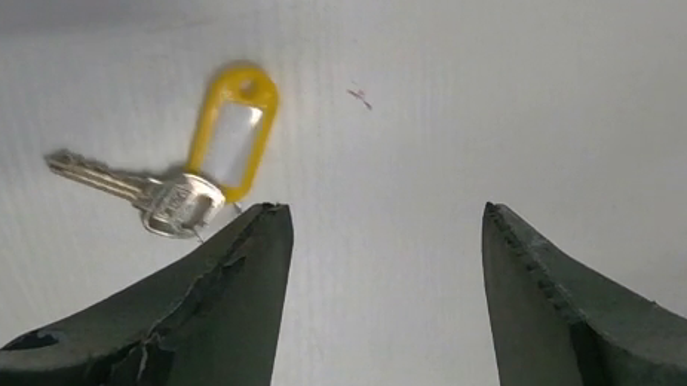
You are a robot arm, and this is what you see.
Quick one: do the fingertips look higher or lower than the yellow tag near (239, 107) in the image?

Lower

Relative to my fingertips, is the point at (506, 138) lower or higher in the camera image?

Higher

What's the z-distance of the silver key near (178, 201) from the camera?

~21.3 centimetres

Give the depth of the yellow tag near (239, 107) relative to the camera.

~20.7 centimetres

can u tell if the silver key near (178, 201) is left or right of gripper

Left

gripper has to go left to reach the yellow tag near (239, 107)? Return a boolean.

True

